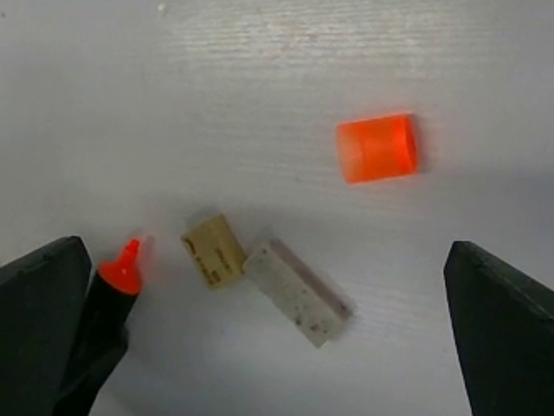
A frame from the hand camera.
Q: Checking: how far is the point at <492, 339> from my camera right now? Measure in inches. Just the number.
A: 4.6
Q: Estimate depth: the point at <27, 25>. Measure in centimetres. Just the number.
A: 35.4
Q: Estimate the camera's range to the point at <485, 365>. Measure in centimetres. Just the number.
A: 12.0
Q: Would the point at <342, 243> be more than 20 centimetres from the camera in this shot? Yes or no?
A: yes
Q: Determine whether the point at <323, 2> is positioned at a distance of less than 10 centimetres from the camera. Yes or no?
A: no
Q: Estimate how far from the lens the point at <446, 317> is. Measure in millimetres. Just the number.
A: 290
